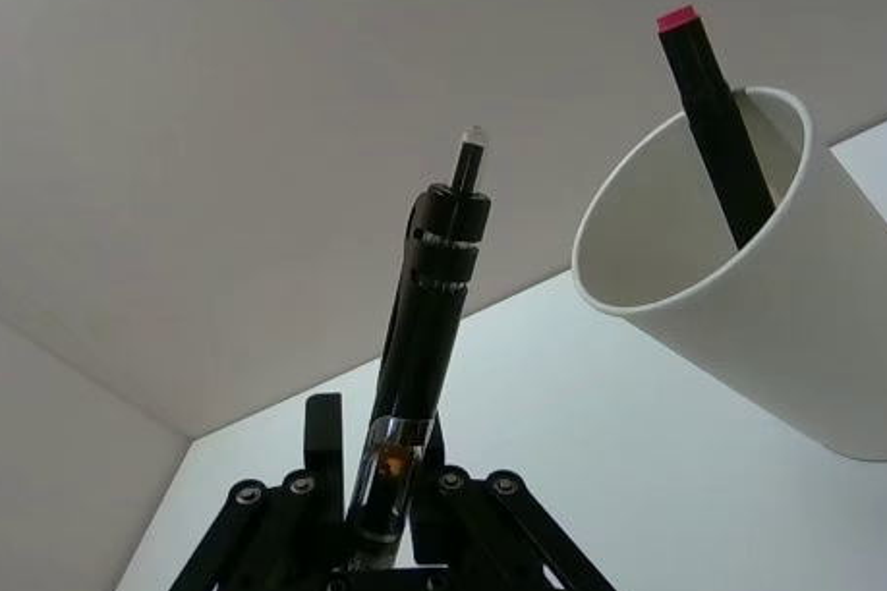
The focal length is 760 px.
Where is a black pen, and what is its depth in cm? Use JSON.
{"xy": [449, 215], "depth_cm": 14.1}
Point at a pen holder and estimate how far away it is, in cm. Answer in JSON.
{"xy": [810, 321], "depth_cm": 21.2}
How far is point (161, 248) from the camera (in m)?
0.609
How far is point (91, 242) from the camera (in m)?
0.634
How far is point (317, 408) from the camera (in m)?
0.158
